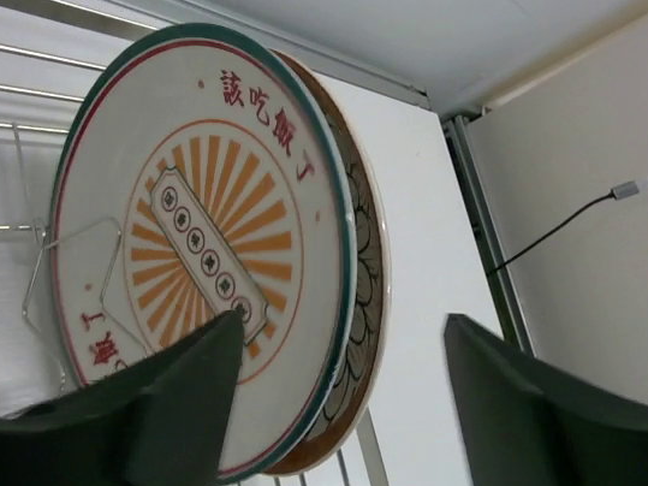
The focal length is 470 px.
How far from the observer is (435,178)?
2.084 feet

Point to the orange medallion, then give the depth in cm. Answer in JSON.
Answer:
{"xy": [195, 238], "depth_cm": 21.8}

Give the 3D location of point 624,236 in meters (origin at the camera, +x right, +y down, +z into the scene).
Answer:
(0.463, -0.010, 0.701)

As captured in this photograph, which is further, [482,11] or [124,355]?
[482,11]

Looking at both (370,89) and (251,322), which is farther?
(370,89)

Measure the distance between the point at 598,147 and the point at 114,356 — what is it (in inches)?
29.71

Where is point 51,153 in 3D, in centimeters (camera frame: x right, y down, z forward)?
(-17.4, -5.7, 30.9)

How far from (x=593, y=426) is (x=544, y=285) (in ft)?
2.659

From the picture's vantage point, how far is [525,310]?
813mm

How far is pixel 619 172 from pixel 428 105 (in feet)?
1.026

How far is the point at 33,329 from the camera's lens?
0.879 feet

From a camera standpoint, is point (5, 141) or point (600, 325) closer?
point (5, 141)

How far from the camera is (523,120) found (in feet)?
2.653

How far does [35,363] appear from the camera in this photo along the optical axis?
266 millimetres

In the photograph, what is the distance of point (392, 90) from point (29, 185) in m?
0.493

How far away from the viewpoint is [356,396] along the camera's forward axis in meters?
0.171

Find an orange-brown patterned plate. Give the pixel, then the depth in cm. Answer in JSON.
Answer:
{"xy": [367, 262], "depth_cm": 16.5}

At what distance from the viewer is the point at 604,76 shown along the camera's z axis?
716 mm

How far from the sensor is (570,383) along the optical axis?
85 millimetres
